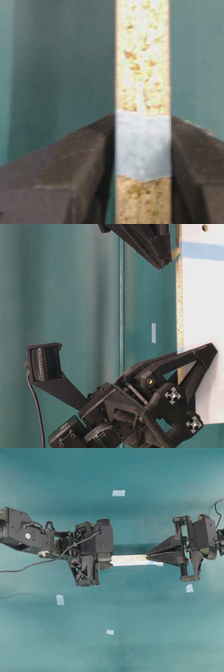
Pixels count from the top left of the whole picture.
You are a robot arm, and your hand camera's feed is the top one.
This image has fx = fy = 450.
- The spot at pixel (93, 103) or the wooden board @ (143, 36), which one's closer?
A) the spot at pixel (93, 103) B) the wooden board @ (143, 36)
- B
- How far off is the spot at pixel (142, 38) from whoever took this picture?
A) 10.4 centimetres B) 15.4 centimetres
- B
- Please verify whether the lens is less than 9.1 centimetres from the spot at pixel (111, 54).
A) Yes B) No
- B
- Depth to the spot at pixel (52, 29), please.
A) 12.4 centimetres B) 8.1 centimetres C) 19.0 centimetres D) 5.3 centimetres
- C
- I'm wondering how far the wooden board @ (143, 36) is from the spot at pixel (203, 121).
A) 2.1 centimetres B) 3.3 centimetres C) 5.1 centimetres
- C
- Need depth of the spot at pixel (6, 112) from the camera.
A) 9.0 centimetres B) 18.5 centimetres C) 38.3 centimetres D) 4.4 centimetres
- B
